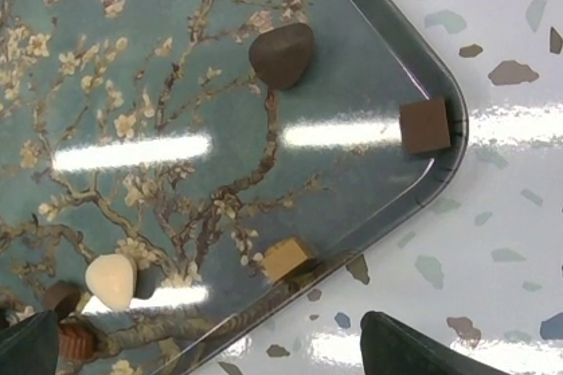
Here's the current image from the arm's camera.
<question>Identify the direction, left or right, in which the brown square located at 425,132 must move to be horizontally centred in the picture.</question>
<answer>left</answer>
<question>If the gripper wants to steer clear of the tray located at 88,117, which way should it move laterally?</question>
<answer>right</answer>
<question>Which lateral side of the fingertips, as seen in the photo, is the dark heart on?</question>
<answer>right</answer>
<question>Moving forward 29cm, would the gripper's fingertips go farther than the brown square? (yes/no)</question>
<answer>yes</answer>
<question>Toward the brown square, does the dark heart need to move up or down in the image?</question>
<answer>down</answer>
